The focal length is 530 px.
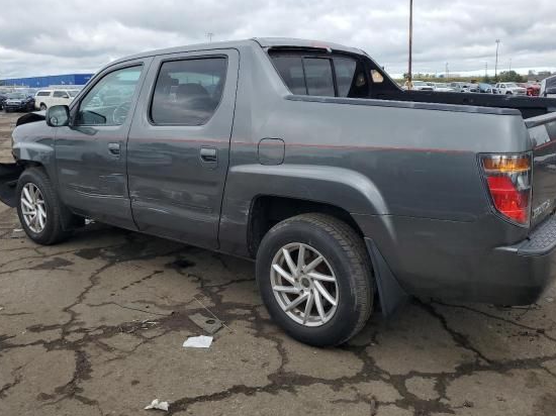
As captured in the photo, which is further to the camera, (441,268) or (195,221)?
(195,221)

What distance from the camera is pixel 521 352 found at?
311 cm

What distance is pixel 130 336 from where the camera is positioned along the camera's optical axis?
336 centimetres

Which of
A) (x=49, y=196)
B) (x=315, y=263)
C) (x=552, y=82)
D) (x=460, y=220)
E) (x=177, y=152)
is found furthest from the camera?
(x=552, y=82)

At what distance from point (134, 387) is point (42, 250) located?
9.30 ft

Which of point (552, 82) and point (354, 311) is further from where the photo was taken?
point (552, 82)

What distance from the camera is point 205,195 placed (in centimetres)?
352

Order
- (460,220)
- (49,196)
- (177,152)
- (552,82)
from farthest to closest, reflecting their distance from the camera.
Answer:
(552,82)
(49,196)
(177,152)
(460,220)

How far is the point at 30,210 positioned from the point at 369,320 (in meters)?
3.57

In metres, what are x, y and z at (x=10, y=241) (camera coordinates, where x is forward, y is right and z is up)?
(5.50, -2.75, -0.35)

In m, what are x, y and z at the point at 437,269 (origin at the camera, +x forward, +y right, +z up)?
(2.66, 0.80, -0.31)

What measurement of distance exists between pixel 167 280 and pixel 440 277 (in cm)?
240

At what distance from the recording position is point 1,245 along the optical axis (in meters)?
5.36

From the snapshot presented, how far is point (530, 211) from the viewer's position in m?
2.51

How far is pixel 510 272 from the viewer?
249 centimetres

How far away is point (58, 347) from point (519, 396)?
2.61 meters

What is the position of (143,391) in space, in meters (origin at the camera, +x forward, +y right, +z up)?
(2.76, -0.70, -0.95)

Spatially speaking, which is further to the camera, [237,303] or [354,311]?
[237,303]

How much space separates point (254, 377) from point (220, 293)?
1224 mm

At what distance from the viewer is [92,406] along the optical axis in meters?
2.64

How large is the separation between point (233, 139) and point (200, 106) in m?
0.48

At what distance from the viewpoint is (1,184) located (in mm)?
5790

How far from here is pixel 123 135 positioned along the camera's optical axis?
4.03 meters
